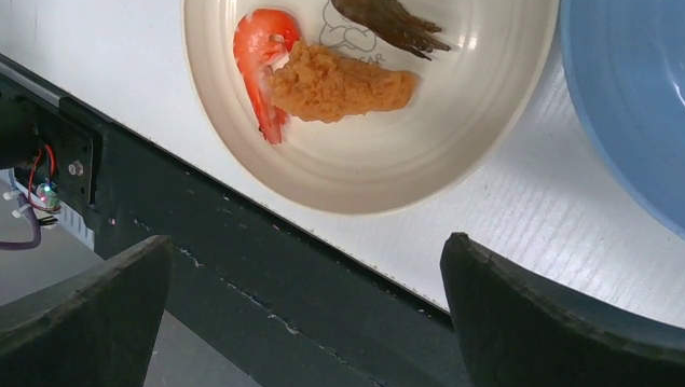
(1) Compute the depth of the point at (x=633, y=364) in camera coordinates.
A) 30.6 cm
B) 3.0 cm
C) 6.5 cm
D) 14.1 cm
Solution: C
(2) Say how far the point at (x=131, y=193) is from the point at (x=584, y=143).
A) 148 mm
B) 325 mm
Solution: B
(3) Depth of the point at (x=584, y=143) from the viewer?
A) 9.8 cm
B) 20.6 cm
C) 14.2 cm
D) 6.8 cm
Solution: B
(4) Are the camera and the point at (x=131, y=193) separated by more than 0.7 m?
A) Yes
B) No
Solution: B
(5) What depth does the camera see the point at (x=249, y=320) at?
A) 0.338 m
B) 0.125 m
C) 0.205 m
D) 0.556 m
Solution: A
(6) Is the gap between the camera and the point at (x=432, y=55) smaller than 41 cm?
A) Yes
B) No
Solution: A
